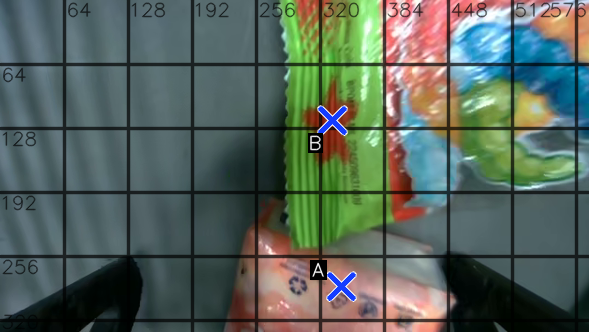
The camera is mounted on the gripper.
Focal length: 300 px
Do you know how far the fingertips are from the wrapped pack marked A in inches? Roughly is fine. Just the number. 1
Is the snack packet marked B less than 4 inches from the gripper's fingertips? Yes
